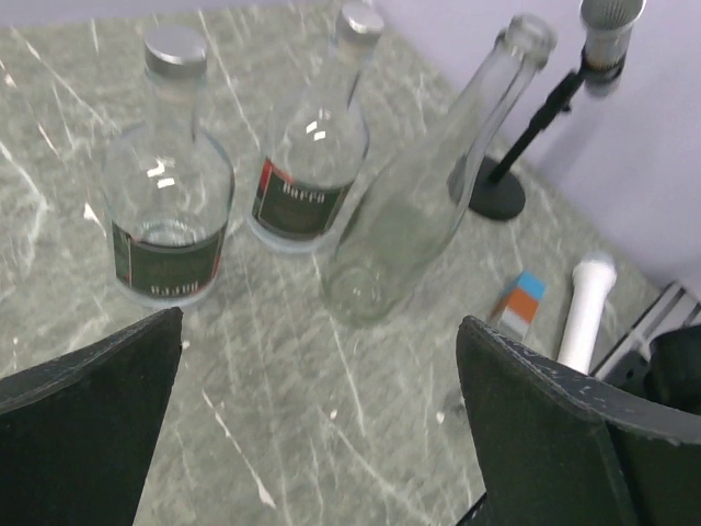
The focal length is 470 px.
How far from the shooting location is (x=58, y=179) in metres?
0.451

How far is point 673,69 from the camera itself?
0.604 m

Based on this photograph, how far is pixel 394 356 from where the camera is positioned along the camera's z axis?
473 millimetres

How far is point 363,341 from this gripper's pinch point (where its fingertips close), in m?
0.327

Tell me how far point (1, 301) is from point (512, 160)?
22.78 inches

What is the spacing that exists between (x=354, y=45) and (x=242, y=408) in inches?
11.64

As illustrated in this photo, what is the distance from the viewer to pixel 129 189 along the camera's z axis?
30.2cm

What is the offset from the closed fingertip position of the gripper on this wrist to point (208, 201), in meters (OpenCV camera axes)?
(-0.090, -0.062, 0.182)

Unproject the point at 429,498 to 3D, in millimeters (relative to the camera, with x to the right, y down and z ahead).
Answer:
(68, 203, 407)

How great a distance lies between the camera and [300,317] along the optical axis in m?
0.460

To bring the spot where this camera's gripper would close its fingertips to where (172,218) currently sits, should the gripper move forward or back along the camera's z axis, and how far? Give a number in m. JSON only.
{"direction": "forward", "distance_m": 0.168}

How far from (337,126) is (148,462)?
1.029ft

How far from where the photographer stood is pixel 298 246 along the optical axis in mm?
478

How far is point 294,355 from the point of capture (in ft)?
1.428

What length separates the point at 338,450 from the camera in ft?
1.318

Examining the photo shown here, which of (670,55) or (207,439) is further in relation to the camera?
(670,55)

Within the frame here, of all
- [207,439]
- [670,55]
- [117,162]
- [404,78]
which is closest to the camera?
[117,162]

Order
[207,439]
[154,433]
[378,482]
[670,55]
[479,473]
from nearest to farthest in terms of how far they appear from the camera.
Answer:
[154,433] → [207,439] → [378,482] → [479,473] → [670,55]

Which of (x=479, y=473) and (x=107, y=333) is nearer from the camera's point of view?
(x=107, y=333)

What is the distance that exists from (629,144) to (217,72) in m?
0.577

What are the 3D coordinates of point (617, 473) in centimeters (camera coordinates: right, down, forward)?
(3.7, 2.9, 6.6)

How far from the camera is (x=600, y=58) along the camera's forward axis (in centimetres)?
49.9

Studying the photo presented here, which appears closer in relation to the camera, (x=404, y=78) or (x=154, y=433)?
(x=154, y=433)

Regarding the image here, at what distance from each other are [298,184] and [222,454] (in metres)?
0.228

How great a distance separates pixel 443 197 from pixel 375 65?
0.491 meters

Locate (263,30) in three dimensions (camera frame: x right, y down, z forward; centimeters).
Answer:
(-13.1, -34.9, 70.5)

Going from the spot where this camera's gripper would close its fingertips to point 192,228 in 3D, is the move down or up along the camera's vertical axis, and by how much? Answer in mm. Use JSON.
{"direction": "up", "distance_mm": 43}
